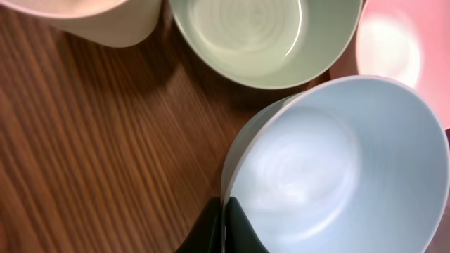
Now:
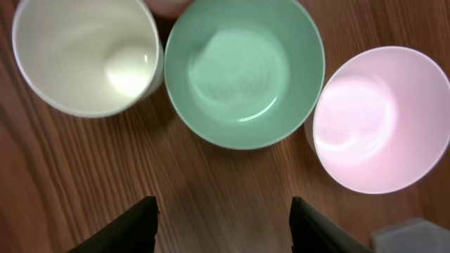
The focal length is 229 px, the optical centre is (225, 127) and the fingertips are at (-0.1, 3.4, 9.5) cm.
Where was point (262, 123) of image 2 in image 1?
[280, 72]
